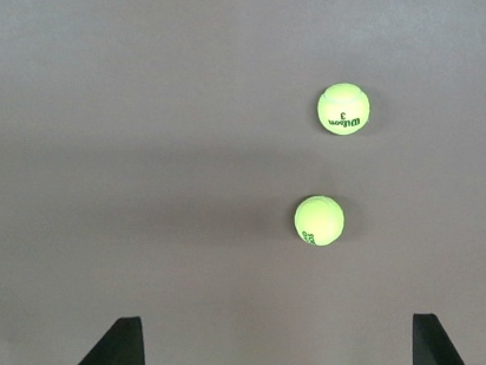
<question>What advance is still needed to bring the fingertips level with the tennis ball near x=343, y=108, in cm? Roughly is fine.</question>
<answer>42</answer>
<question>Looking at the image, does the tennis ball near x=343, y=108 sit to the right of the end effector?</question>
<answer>yes</answer>
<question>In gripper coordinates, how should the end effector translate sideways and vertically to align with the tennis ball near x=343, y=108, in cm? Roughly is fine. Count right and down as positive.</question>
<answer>(6, -7)</answer>
